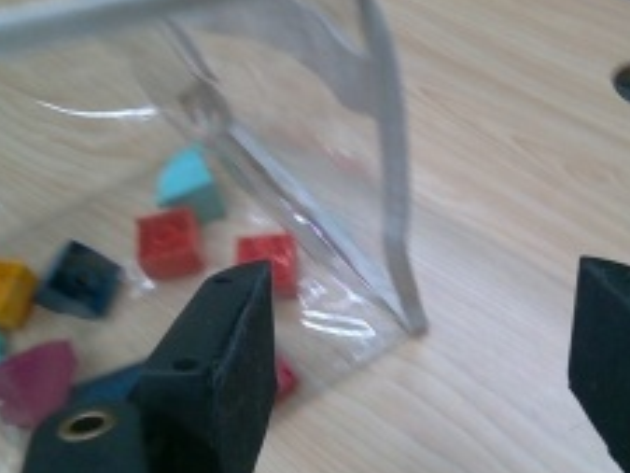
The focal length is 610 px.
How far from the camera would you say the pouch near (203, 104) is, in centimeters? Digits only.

42.2

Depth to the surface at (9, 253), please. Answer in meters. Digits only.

0.381

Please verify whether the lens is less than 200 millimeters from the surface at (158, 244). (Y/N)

N

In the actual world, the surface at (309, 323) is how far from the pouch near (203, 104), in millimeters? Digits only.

180

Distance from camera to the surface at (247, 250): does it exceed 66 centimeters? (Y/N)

N

